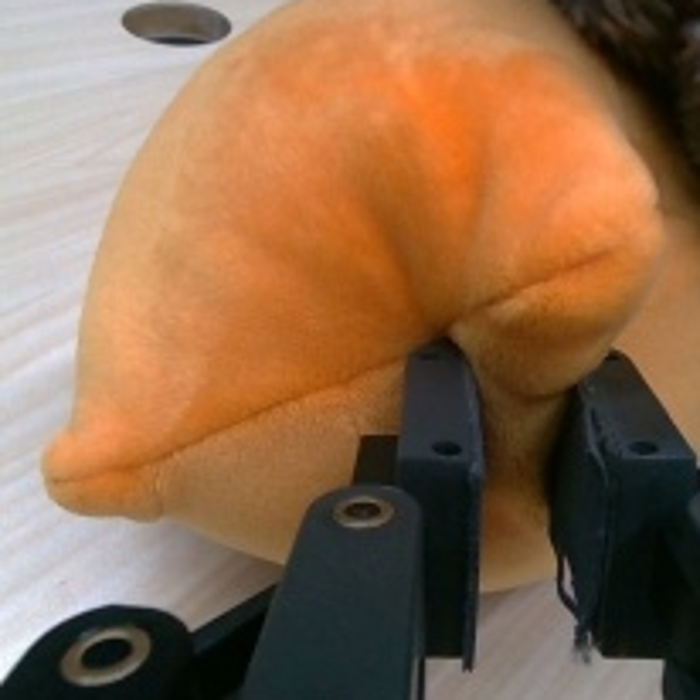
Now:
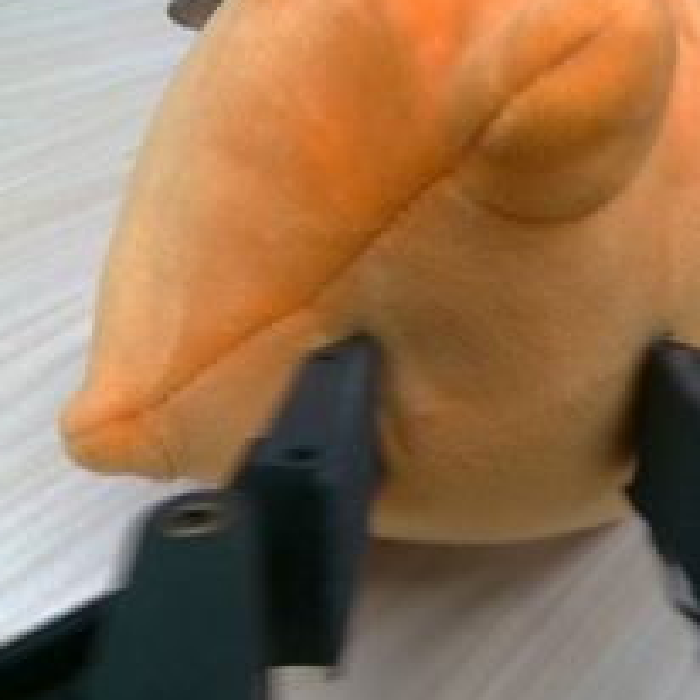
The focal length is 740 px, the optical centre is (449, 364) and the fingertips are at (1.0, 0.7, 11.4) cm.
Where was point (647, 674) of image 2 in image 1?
[564, 684]
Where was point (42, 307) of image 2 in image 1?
out of view
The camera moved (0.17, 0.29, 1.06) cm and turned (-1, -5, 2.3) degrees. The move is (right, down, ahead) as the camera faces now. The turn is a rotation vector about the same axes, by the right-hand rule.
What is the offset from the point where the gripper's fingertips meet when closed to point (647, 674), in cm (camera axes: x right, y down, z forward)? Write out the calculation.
Match in image 1: (564, 684)
Lens distortion: small
Without the rotation = (564, 684) rotated by (1, 5, -2.3) degrees = (643, 668)
Parallax in y = 668 - 674 = -6 px, too small to triangulate
Estimated depth ≈ 15.1 cm
Right of the camera = (x - centre x) × depth / focal length = (647 - 449) × 15.1 / 740 = 4.0 cm
Down from the camera = (y - centre y) × depth / focal length = (674 - 364) × 15.1 / 740 = 6.3 cm
From the fingertips = (right, down, depth) - fingertips = (4.0, 6.3, 15.1) - (1.0, 0.7, 11.4) = (3.0, 5.6, 3.7) cm
If I closed now, would that point be between the fingertips? no
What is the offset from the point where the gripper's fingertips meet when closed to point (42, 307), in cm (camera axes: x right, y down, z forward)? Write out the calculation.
Match in image 1: out of view, so can't triangulate
Estimated depth ≈ 20.6 cm
Right of the camera = (x - centre x) × depth / focal length = (42 - 449) × 20.6 / 740 = -11.3 cm
Down from the camera = (y - centre y) × depth / focal length = (307 - 364) × 20.6 / 740 = -1.6 cm
From the fingertips = (right, down, depth) - fingertips = (-11.3, -1.6, 20.6) - (1.0, 0.7, 11.4) = (-12.3, -2.3, 9.2) cm
If I closed now, would that point be between the fingertips? no
